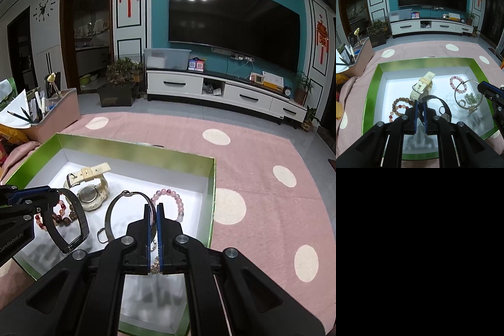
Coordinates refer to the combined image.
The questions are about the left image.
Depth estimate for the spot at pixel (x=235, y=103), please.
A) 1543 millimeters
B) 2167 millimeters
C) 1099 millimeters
A
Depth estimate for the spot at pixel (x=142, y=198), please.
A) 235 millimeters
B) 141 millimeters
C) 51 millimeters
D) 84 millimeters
A
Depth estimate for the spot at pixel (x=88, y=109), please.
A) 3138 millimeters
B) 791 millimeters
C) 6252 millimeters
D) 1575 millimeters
D
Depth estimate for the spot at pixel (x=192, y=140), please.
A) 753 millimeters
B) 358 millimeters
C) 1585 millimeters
B
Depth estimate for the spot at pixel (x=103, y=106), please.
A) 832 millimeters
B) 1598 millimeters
B
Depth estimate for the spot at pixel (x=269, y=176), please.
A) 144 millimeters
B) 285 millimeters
B
